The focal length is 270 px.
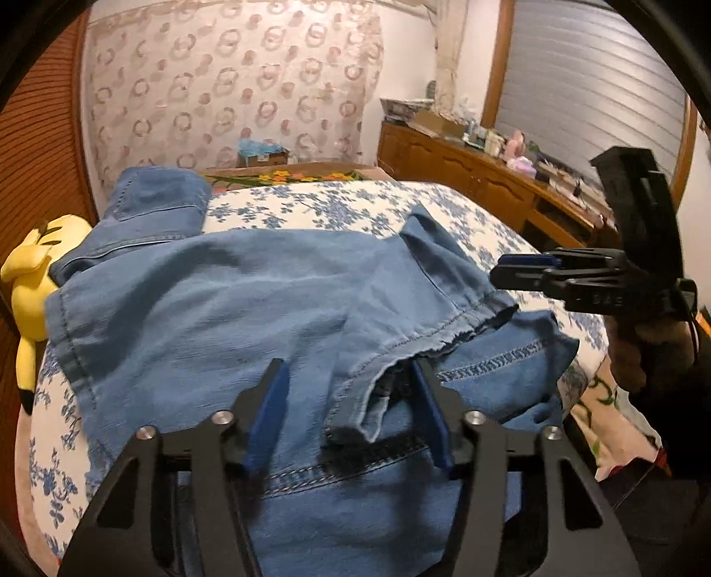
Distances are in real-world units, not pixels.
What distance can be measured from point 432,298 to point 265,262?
0.393 ft

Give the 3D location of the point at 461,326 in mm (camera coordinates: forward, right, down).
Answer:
(165, 72, 17)

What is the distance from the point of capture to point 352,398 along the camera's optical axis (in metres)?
0.107

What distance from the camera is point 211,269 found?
0.163 m

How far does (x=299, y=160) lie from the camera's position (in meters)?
1.934

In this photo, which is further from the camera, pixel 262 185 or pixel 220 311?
pixel 262 185

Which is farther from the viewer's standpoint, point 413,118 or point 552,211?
point 413,118

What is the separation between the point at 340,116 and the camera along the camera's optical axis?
5.941 ft

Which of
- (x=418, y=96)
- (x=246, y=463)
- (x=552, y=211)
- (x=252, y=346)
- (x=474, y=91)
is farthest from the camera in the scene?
(x=418, y=96)

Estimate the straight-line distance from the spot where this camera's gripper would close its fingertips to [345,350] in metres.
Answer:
0.014

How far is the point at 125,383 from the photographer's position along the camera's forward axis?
4.07 inches

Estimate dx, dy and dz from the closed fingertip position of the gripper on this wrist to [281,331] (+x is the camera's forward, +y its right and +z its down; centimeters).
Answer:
(1.5, -3.7, -1.7)

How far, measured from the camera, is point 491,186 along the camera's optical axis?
128.1cm

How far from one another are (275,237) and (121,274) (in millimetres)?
116

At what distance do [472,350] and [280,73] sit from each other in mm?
2147

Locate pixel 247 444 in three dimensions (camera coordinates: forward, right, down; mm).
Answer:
(67, -29, 42)

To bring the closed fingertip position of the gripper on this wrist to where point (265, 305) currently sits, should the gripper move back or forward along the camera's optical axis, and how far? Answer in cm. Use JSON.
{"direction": "forward", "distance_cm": 2.6}

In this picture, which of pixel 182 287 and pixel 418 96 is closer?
pixel 182 287

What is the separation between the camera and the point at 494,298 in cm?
18.4

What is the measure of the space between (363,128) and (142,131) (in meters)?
1.739

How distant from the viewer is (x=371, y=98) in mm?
1798

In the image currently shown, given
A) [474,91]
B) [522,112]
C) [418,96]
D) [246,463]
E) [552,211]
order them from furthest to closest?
[418,96]
[474,91]
[522,112]
[552,211]
[246,463]

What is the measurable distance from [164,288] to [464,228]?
1.329 ft

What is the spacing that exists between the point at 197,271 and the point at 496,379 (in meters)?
0.193

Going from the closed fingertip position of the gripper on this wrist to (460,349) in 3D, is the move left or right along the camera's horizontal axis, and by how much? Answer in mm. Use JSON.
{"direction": "right", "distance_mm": 67}

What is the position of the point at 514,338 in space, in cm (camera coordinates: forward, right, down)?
(16.2, 11.3, 2.7)

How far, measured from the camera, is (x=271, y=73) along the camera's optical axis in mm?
1394
